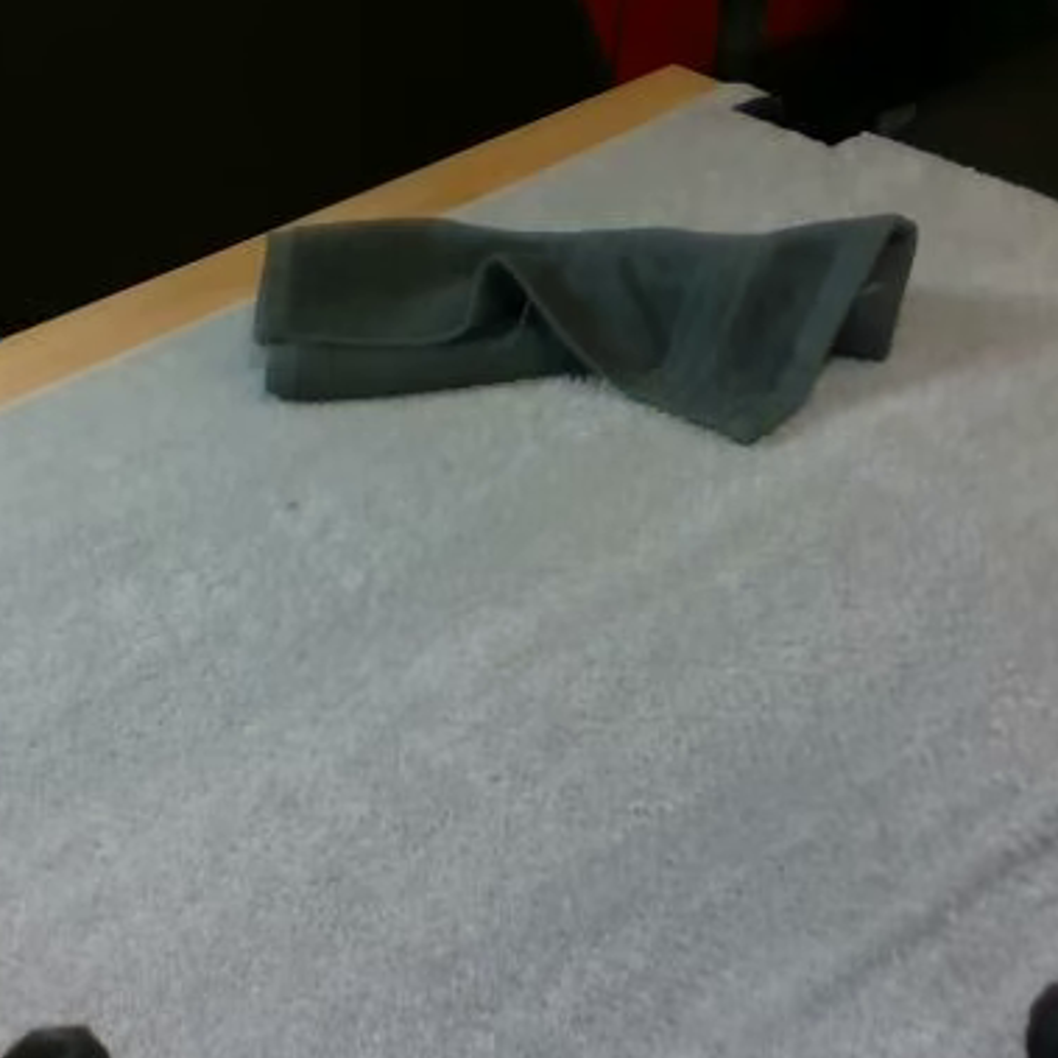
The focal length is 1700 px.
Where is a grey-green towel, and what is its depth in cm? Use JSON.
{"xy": [718, 330], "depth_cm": 65.1}
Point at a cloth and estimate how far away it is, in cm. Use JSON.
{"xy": [515, 763], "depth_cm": 49.3}
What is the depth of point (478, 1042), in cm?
42.1
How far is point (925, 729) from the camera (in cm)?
49.1
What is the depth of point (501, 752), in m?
0.497
